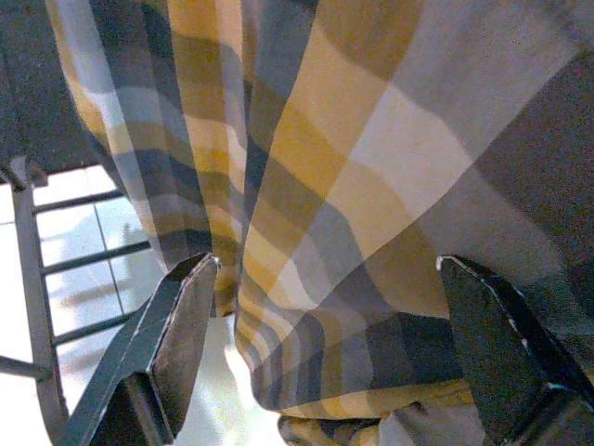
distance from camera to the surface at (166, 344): 72 mm
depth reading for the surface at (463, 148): 89 mm
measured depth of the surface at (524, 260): 96 mm
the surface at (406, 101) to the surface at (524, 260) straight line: 50 mm
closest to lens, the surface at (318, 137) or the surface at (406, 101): the surface at (406, 101)
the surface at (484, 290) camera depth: 86 mm
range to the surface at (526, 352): 72 mm
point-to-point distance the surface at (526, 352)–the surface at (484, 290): 17 mm
